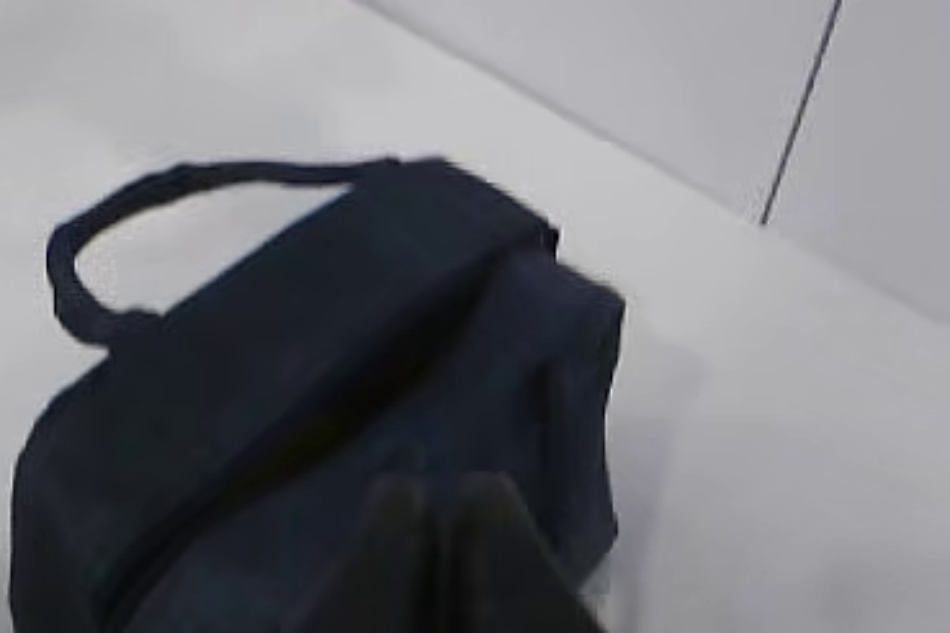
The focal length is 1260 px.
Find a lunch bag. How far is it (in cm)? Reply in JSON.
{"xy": [269, 400], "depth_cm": 39.3}
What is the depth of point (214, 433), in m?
0.382
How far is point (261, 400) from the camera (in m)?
0.392
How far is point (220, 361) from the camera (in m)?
0.401
